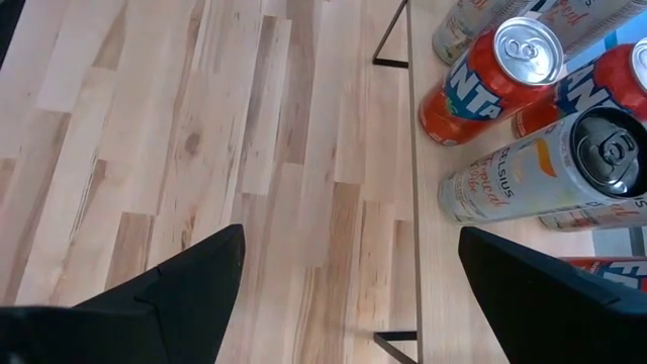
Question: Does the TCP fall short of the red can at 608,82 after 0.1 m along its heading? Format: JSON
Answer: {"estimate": true}

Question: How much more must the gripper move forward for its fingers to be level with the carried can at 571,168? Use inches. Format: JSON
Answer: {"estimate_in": 3.0}

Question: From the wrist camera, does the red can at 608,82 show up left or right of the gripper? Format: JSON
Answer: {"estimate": "right"}

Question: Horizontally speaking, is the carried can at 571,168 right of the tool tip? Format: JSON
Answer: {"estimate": true}

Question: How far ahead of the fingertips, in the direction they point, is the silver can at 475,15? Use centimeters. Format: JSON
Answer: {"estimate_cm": 23.8}

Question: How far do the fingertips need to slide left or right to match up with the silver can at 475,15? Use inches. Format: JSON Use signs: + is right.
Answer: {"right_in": 4.9}

